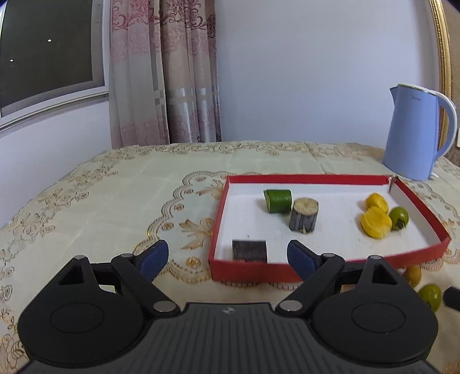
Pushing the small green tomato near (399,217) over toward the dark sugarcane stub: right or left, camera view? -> left
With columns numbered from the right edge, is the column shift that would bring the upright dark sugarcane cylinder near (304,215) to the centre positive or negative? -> positive
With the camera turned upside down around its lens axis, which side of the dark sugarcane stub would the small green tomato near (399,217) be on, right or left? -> left
